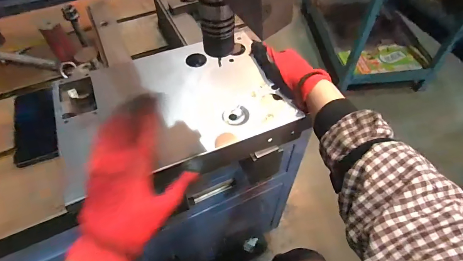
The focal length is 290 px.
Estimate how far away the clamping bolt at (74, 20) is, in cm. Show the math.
Endpoints: (64, 6), (88, 44)
Real span ~ 8.4 cm
Span in pixels = sqrt((88 - 64)**2 + (44 - 6)**2) = 45 px
Distance from the camera = focal length * real span / span in pixels = 290 * 8.4 / 45 = 54.1 cm
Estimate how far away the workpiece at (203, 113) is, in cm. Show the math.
Endpoints: (63, 194), (309, 126)
Real span ~ 34.4 cm
Span in pixels = sqrt((309 - 63)**2 + (194 - 126)**2) = 255 px
Distance from the camera = focal length * real span / span in pixels = 290 * 34.4 / 255 = 39.1 cm
